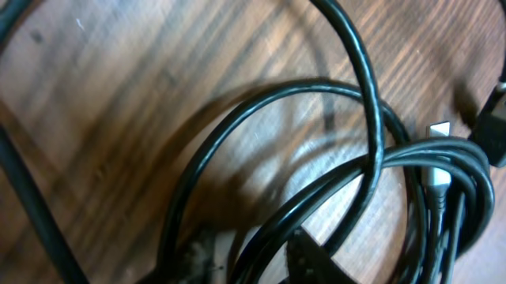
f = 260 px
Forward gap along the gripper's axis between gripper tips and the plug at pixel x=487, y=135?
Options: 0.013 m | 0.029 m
0.029 m
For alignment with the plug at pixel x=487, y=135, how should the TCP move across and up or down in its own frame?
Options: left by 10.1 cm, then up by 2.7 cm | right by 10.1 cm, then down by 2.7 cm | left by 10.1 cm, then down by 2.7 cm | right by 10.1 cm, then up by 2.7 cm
right by 10.1 cm, then up by 2.7 cm
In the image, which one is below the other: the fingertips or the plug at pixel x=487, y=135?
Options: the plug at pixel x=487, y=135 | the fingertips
the fingertips
